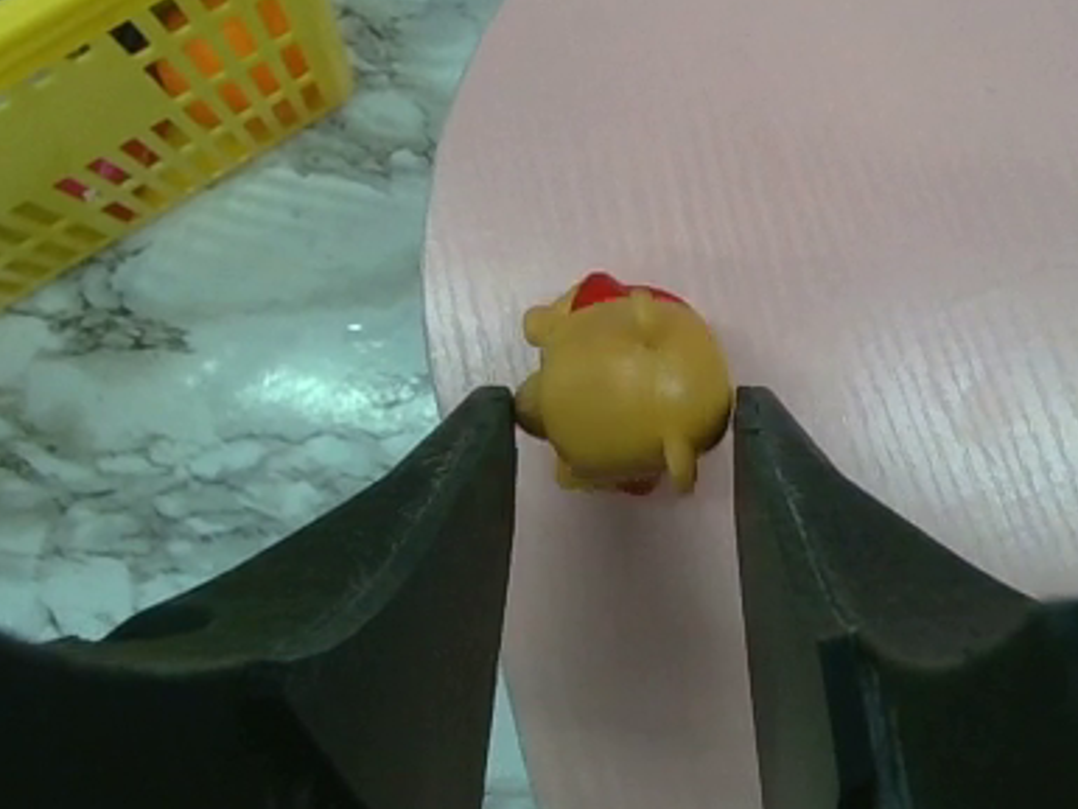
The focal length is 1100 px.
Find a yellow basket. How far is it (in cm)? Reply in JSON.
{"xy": [152, 62], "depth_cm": 40.3}
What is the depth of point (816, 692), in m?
0.066
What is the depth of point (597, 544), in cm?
17.3
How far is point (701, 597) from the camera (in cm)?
17.1
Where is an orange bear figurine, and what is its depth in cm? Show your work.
Position in the image: (625, 396)
Opposite edges: (529, 375), (733, 394)
Apparent size = sqrt((733 - 529)**2 + (394 - 375)**2) = 205 px
Real size ~ 2.7 cm
Distance from the camera = focal length * real size / apparent size = 1100 * 2.7 / 205 = 14.5 cm
